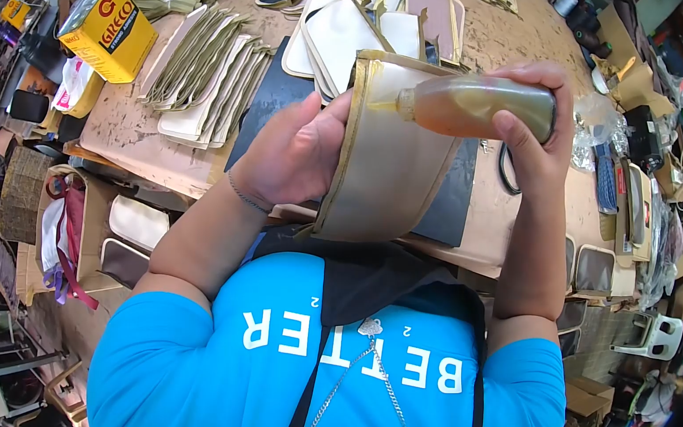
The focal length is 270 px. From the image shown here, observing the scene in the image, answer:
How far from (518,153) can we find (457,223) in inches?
10.51

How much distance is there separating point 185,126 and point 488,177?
21.87 inches

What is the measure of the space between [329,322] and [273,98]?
1.214 feet

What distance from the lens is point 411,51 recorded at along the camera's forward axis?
41.3 centimetres

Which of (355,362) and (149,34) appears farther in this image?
(149,34)

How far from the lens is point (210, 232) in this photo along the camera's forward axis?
0.833 ft

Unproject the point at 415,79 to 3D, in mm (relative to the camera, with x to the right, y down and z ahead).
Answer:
(66, -114, 210)

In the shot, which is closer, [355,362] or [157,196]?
[355,362]

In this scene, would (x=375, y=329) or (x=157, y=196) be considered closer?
(x=375, y=329)

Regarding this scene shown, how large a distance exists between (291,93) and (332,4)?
0.653 feet

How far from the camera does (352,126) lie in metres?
0.225

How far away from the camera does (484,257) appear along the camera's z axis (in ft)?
1.415

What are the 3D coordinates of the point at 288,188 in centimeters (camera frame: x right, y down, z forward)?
(-4.9, -2.3, 25.2)

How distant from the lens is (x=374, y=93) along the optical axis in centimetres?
21.0

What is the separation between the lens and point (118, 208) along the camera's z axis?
572mm

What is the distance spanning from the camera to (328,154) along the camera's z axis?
0.240 metres

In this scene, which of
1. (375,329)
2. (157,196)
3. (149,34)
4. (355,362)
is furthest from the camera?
(157,196)

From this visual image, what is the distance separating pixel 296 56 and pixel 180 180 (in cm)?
31.3

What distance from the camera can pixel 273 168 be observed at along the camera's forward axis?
8.44 inches

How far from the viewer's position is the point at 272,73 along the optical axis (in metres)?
0.431

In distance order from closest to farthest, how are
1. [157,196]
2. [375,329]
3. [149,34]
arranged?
[375,329] < [149,34] < [157,196]

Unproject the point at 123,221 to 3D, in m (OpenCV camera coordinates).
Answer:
(-0.596, 0.035, 0.573)

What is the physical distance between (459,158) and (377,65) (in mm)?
286
